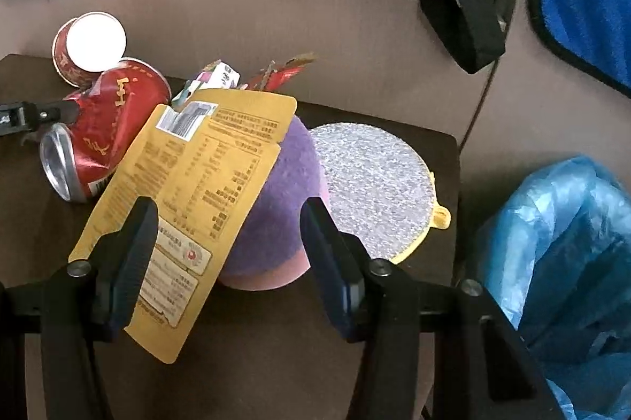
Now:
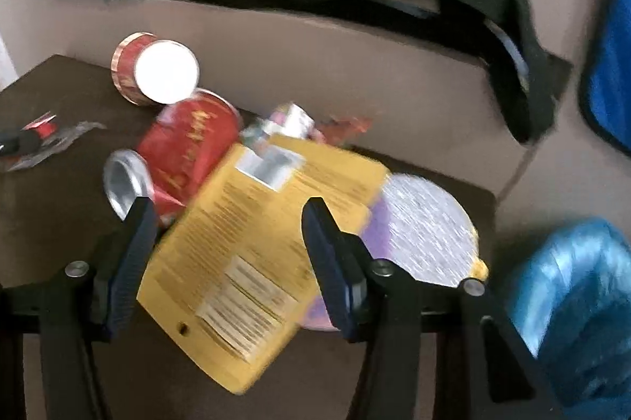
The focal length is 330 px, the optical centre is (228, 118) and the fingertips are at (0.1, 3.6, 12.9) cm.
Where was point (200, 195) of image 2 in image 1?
[124, 158]
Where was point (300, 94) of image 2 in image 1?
[228, 52]
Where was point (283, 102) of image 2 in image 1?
[211, 62]
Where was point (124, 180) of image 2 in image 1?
[54, 152]
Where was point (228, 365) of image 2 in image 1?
[155, 333]
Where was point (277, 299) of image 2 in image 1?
[191, 253]
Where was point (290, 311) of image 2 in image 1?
[204, 265]
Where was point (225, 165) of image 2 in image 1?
[146, 126]
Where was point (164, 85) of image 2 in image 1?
[93, 59]
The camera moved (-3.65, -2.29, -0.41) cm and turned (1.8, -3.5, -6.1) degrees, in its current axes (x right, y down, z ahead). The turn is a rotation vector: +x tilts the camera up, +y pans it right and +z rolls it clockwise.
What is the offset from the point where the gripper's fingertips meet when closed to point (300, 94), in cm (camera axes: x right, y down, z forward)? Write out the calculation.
In image 1: (228, 52)
Lens distortion: small
With the camera's turn undone = (228, 52) rotated by (-1.8, 3.5, 6.1) degrees = (255, 64)
Parallax in x = 255 - 300 = -45 px
Pixels from centre = 255 - 228 = 27 px
Depth = (focal length * move right - pixels from centre * move ahead) / parallax = (330 * (-3.65) - 27 * (-0.41)) / (-45) = (-1204.5 - (-11.07)) / (-45) = -1193.43 / (-45) = 26.5 cm
Right of the camera = (x - centre x) * depth / focal length = (300 - 228) * 26.5 / 330 = 5.8 cm
Down from the camera = (y - centre y) * depth / focal length = (94 - 118) * 26.5 / 330 = -1.9 cm
Offset = (right, down, depth) - fingertips = (5.8, -1.9, 26.5) - (0.1, 3.6, 12.9) = (5.7, -5.5, 13.6) cm
Would the fingertips close on that exact spot? no
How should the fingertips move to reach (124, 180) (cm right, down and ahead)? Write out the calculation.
In image 1: (54, 152)
Lens distortion: too large to triangulate
Depth by eye ~ 20.0 cm
Right of the camera ~ -6.6 cm
Down from the camera ~ 3.9 cm
Offset = (right, down, depth) - fingertips = (-6.6, 3.9, 20.0) - (0.1, 3.6, 12.9) = (-6.7, 0.3, 7.1) cm
Would the fingertips close on that exact spot? no
